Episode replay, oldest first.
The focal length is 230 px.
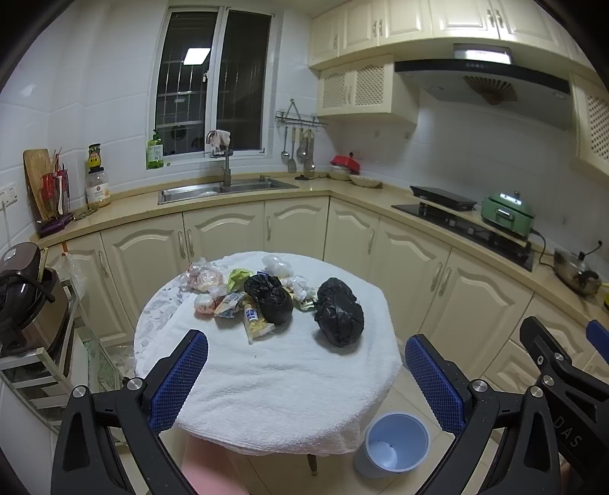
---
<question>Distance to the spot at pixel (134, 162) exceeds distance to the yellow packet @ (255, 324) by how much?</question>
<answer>approx. 672 millimetres</answer>
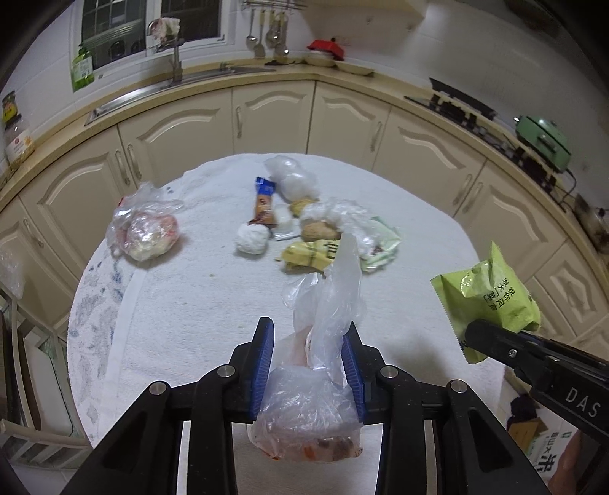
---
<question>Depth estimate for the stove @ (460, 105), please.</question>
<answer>approx. 559 millimetres</answer>
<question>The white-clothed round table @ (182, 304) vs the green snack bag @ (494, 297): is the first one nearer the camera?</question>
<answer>nope</answer>
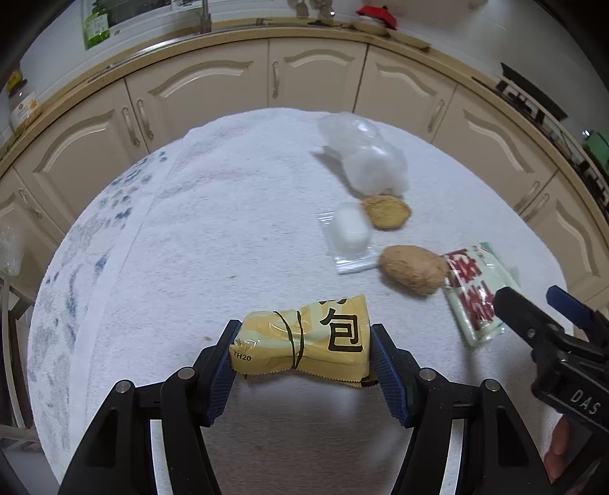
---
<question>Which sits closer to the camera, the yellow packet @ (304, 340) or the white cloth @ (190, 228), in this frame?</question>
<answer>the yellow packet</answer>
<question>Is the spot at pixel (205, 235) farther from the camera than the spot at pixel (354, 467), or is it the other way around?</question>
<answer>the spot at pixel (205, 235)</answer>
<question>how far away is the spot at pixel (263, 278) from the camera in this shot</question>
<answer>approx. 151 millimetres</answer>
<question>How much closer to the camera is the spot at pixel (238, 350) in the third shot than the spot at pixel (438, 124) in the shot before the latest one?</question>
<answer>498 millimetres</answer>
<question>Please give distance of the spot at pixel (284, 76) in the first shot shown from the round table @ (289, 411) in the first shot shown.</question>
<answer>approx. 1905 millimetres</answer>
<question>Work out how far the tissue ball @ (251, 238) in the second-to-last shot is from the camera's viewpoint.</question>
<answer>approx. 245 millimetres</answer>
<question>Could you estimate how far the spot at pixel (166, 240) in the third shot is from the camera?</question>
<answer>approx. 158 millimetres</answer>
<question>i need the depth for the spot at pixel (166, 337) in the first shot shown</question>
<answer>approx. 393 millimetres</answer>
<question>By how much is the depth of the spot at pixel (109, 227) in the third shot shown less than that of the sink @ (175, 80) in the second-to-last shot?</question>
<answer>539 millimetres</answer>
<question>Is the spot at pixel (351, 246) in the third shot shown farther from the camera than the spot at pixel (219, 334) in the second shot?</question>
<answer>nope</answer>
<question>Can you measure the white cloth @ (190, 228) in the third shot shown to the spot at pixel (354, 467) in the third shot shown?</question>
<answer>approx. 193 millimetres</answer>
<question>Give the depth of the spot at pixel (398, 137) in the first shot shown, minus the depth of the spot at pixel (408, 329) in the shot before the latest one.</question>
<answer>1171 millimetres</answer>
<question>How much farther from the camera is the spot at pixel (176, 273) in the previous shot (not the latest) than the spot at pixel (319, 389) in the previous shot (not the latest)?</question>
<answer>approx. 152 millimetres</answer>
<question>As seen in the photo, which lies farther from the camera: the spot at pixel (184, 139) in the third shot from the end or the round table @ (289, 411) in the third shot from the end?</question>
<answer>the spot at pixel (184, 139) in the third shot from the end</answer>
